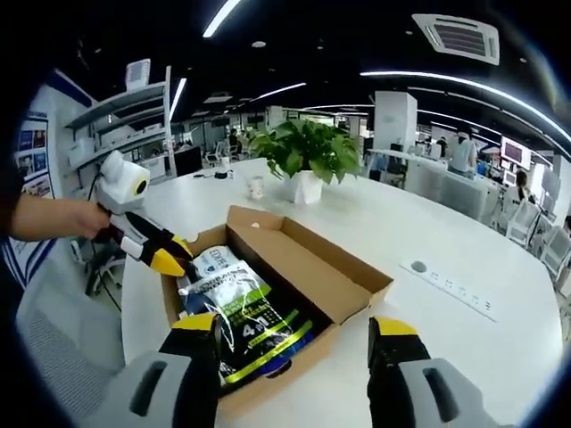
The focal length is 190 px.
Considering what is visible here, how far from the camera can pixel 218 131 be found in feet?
18.542

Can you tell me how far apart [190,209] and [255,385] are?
710 mm

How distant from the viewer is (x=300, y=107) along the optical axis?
551.0 centimetres

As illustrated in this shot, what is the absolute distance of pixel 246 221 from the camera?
0.401 meters

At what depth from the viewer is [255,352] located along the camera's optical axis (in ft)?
0.541

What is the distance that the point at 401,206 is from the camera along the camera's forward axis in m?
0.668

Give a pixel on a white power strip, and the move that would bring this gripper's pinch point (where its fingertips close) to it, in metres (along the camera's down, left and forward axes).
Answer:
[451,284], offset (0.066, -0.337, 0.171)

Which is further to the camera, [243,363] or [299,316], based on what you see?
[299,316]

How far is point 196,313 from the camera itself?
7.90 inches

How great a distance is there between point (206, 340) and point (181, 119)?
7200 millimetres

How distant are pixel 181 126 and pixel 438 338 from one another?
7.305m

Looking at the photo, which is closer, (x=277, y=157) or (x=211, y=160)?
(x=277, y=157)

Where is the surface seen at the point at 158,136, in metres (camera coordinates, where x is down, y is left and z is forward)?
(-1.163, 1.686, 1.673)

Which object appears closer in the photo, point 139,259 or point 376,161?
point 139,259

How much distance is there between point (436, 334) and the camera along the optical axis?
0.689ft

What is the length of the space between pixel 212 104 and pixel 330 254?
23.216 ft

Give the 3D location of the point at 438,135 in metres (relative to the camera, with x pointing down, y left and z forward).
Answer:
(-3.089, -4.669, 4.174)

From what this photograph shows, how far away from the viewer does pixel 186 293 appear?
225 millimetres
